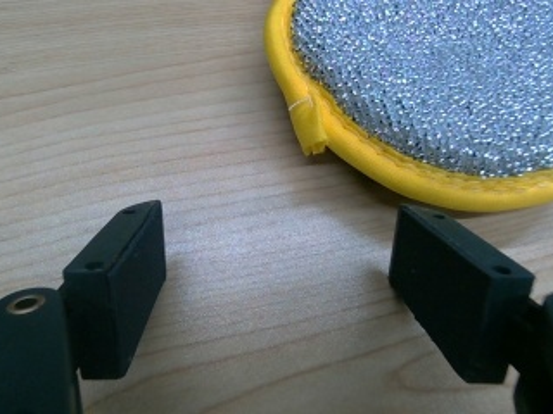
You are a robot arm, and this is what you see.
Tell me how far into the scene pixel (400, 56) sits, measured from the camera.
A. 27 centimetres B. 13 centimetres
B

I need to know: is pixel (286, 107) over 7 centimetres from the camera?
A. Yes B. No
A

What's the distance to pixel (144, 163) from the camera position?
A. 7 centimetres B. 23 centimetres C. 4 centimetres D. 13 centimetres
D

